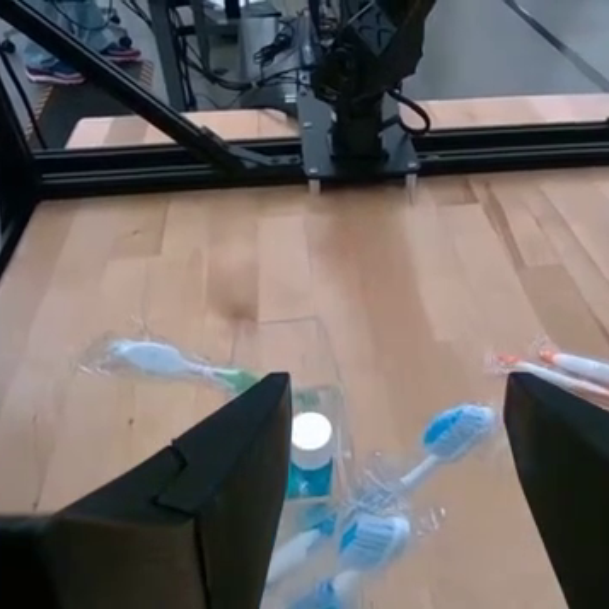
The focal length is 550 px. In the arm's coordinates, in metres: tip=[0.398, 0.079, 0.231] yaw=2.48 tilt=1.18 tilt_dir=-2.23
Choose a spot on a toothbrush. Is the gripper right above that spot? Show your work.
Toothbrush: pixel (377, 534)
Where the gripper would land: (394, 542)
Gap right in the picture ≈ -0.005 m
Gap up in the picture ≈ 0.003 m
Picture right, in the arm's axes = (cos(yaw), sin(yaw)) = (cos(2.48), sin(2.48)) = (-0.789, 0.614)
Picture up, in the arm's axes = (-sin(yaw), cos(yaw)) = (-0.614, -0.789)
Move = gap right × picture right + gap up × picture up = -0.005 × (-0.789, 0.614) + 0.003 × (-0.614, -0.789) = (0.002, -0.005) m
New position = tip + move = (0.398, 0.079) + (0.002, -0.005) = (0.400, 0.074) m
Distance to move = √(0.002² + (-0.005)²) = 0.005 m
Lined up (within 0.02 m)? 0.005 < 0.02, so yes
